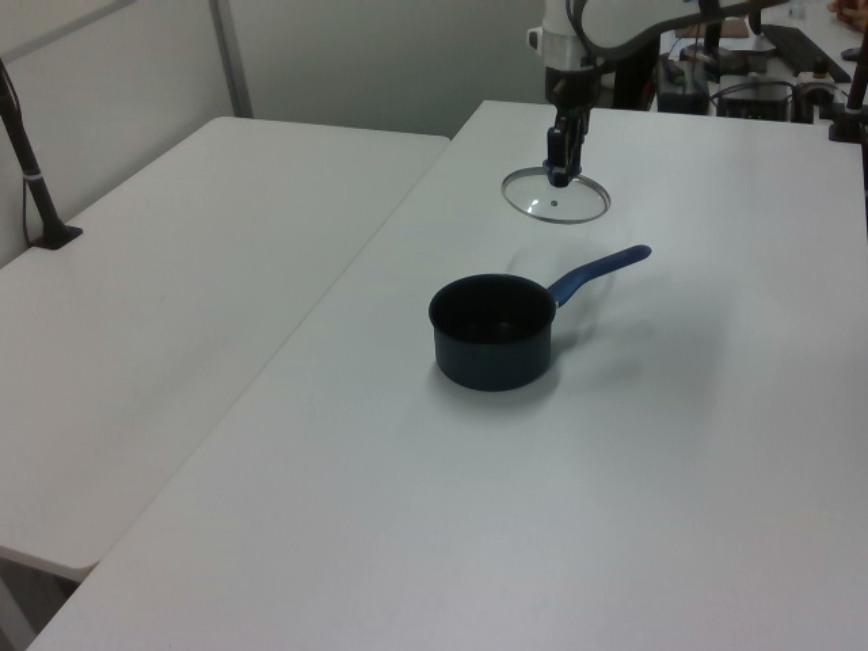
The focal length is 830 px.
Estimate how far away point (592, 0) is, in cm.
96.0
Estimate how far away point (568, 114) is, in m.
1.16
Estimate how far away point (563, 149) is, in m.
1.16
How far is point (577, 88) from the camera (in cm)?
113.4
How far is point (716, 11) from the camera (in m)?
0.92
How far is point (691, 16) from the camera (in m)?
0.93
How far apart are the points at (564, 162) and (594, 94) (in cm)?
10.0
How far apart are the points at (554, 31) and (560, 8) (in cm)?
3.2
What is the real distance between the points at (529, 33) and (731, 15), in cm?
33.6
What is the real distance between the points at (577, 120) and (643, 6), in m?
0.25
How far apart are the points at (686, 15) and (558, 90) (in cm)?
24.1
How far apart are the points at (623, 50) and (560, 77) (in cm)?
15.7
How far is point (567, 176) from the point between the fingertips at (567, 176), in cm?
4.0
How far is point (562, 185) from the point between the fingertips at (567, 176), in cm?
4.1
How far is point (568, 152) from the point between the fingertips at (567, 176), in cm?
6.9
